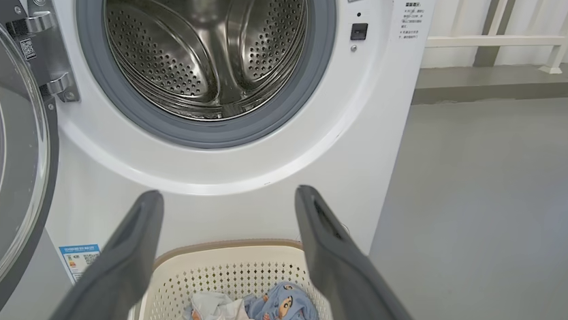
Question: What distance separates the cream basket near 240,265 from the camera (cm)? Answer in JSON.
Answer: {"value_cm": 56.9}

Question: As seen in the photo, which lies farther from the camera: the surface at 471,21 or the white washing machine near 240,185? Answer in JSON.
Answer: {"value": "surface at 471,21"}

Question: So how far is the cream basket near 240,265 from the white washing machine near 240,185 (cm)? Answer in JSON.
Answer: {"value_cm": 13.8}

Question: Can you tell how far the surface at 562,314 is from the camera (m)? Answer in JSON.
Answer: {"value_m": 0.642}

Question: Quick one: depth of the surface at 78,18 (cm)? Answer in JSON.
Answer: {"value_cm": 35.1}

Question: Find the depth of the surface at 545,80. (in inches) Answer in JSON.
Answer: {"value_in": 60.0}

